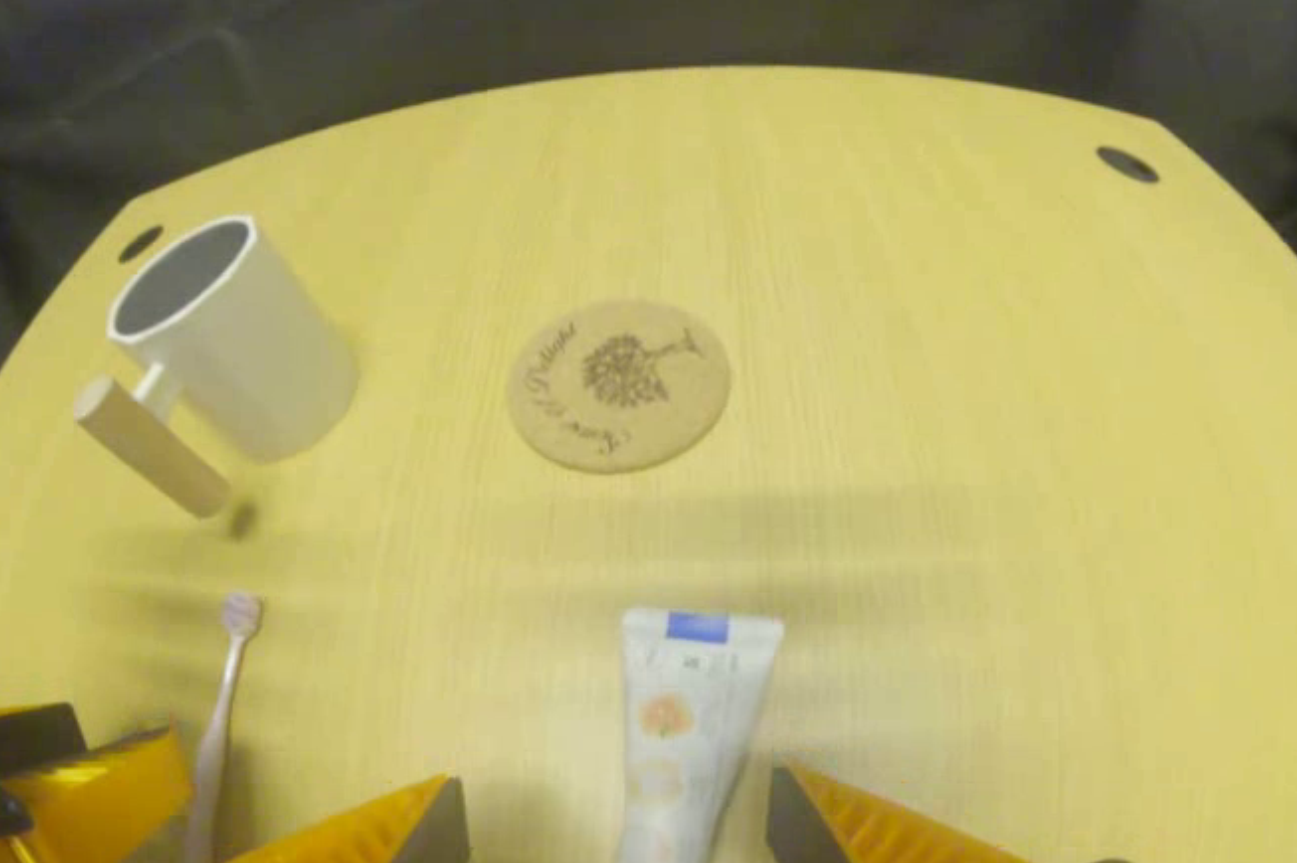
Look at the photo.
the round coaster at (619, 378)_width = 0.087 meters
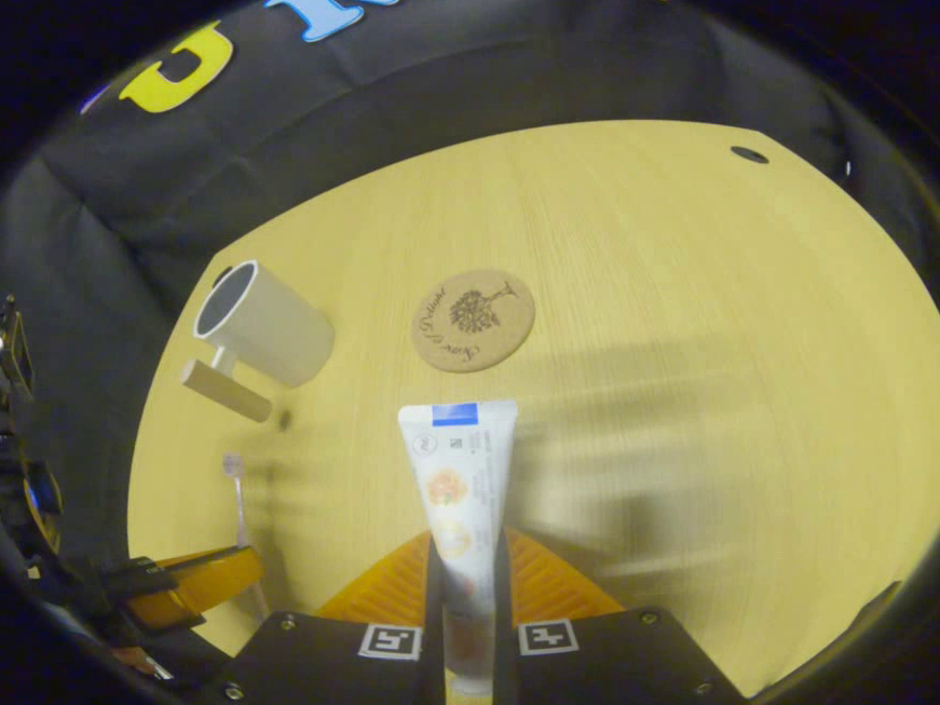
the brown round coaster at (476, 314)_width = 0.088 meters
